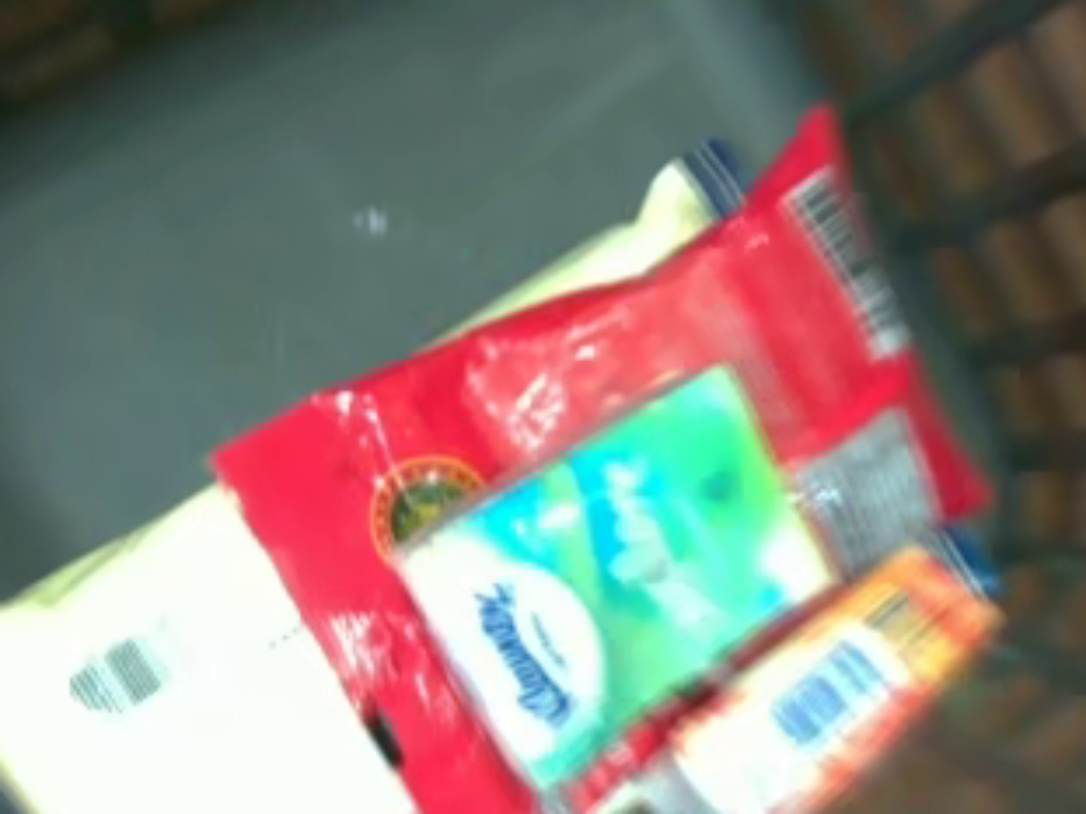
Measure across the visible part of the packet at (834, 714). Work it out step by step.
Actual size: about 3.1 cm
Opposite edges: (775, 644), (874, 761)
Apparent size = sqrt((874 - 775)^2 + (761 - 644)^2) = 153 px
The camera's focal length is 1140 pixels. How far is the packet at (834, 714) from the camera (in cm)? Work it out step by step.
Depth = focal length * actual size / apparent size = 1140 * 3.1 / 153 = 23.1 cm
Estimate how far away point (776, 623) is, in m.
0.242
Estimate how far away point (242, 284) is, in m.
0.277
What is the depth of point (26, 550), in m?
0.268
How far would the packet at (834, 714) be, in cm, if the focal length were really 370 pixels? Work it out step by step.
Depth = focal length * actual size / apparent size = 370 * 3.1 / 153 = 7.5 cm
